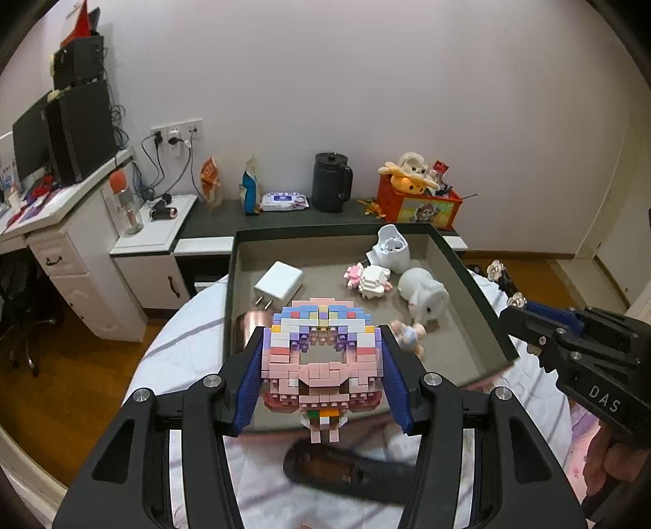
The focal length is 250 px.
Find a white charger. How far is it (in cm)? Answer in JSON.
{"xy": [279, 282], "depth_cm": 28.7}
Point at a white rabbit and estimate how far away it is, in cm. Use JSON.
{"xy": [425, 299], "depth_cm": 25.2}
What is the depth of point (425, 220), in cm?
98.8
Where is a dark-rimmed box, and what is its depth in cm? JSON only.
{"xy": [480, 301], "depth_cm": 25.1}
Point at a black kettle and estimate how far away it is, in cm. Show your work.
Pixel: (330, 187)
Edges: (312, 181), (352, 184)
Size in the image = √((352 − 312)² + (184 − 181)²) = 40 px
Actual size ≈ 15.8 cm
Depth = focal length × actual size ÷ size in the image = 250 × 15.8 ÷ 40 = 98.8 cm
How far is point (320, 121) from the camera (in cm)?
89.1
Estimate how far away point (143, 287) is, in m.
0.884
